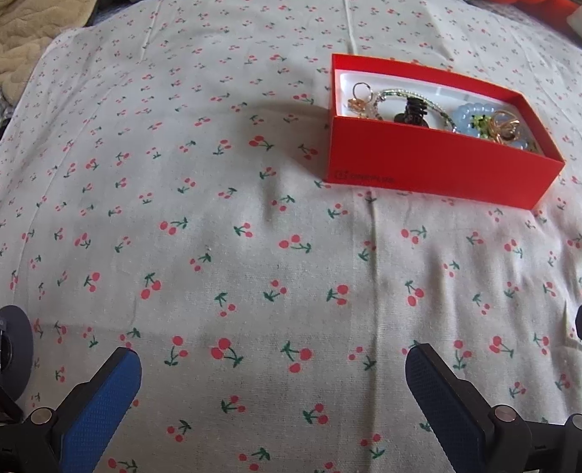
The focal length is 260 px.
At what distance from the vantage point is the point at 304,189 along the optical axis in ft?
0.680

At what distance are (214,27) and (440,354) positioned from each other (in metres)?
0.465

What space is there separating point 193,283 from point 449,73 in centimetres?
25.5

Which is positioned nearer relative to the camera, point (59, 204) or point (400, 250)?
point (400, 250)

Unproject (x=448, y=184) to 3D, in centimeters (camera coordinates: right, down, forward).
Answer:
(11.2, -3.8, 19.8)

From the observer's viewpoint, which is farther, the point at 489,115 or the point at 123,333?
the point at 489,115

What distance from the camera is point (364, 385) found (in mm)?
138

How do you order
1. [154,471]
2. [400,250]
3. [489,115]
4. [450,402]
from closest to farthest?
[450,402] → [154,471] → [400,250] → [489,115]

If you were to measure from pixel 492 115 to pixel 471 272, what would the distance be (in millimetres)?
136

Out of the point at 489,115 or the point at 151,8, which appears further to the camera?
the point at 151,8

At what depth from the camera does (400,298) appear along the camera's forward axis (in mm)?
166

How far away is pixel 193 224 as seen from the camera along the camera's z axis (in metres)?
0.195

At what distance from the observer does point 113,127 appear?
0.877 ft

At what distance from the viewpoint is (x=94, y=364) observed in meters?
0.146

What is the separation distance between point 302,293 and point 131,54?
460 mm

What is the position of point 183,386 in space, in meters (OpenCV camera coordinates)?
(-0.055, 0.078, 0.140)

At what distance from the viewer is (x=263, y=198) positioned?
204 mm

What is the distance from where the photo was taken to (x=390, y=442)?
0.119 metres

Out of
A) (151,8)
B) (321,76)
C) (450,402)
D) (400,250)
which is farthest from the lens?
(151,8)

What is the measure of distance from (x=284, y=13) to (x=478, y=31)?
1.007ft

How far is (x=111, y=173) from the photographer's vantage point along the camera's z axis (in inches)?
9.02

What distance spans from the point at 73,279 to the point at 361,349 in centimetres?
19.5

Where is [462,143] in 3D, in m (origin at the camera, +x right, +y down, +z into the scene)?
(0.108, -0.059, 0.168)
